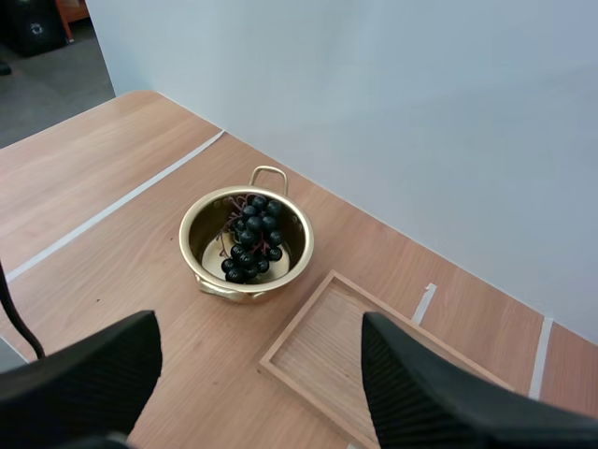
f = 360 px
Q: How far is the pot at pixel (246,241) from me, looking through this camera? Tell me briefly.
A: Looks like 46.0 cm.
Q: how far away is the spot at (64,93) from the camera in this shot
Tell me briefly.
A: 191.5 cm or so.
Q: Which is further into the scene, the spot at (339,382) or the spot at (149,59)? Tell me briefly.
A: the spot at (149,59)
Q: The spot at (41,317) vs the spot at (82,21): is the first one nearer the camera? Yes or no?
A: yes
